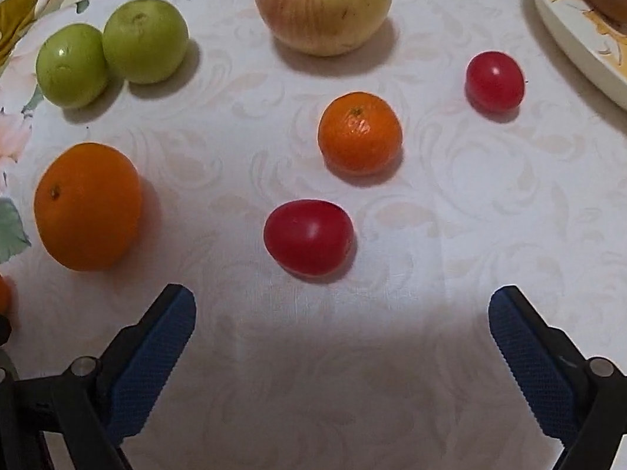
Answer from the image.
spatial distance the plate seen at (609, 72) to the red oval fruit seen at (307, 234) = 18.1 centimeters
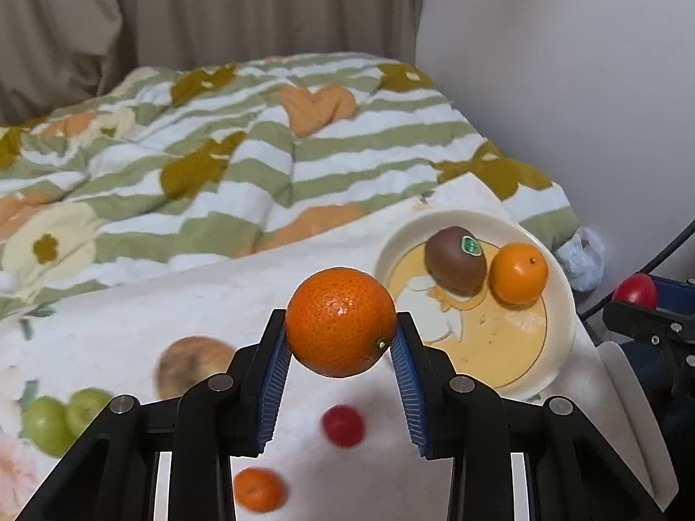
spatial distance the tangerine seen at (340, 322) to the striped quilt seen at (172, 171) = 65.6 centimeters
